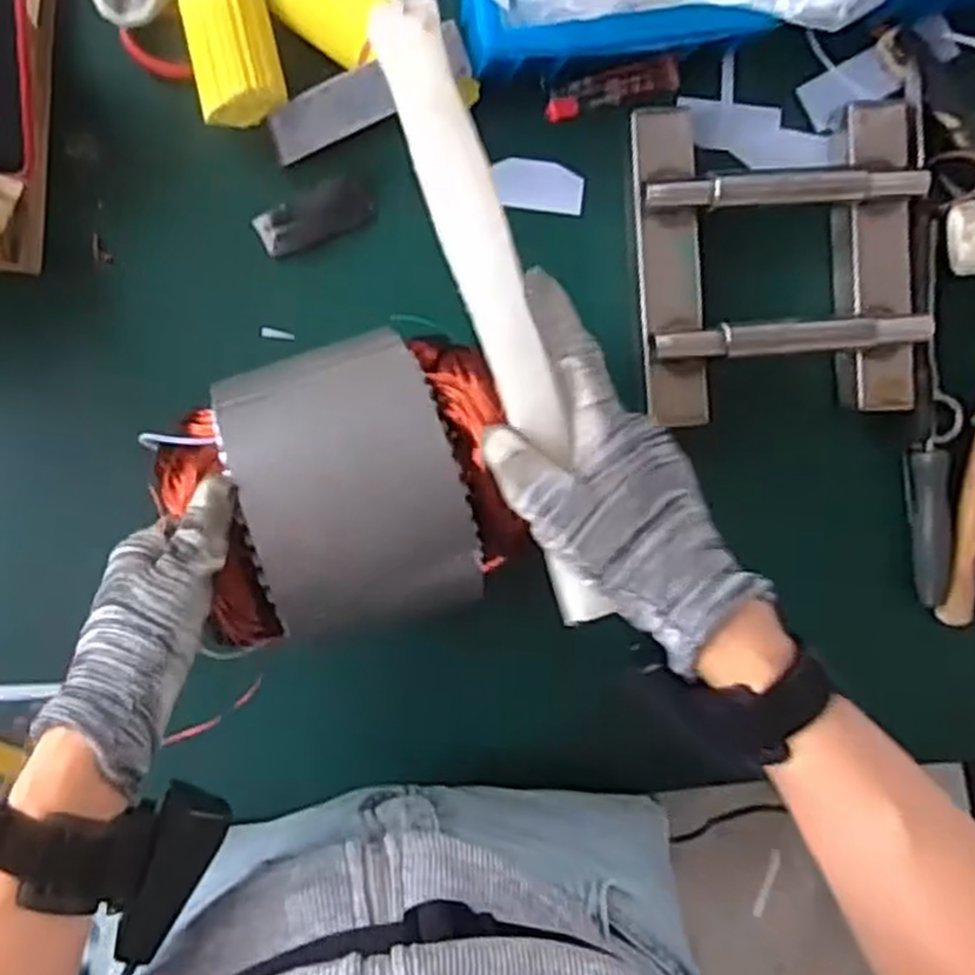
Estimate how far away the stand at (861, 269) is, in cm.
56.2
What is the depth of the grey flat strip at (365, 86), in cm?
53.3
